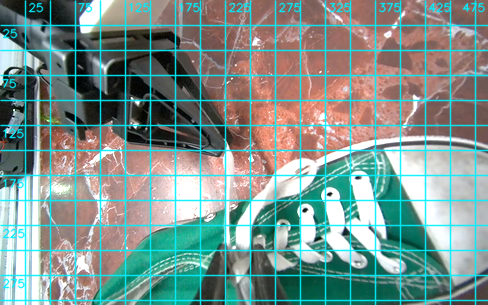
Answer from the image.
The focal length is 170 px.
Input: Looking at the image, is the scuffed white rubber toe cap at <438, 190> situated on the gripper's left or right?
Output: Right
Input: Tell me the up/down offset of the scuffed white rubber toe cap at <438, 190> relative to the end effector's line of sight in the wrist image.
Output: Up: 32 mm
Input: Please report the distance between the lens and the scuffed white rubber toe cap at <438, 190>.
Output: 89 mm
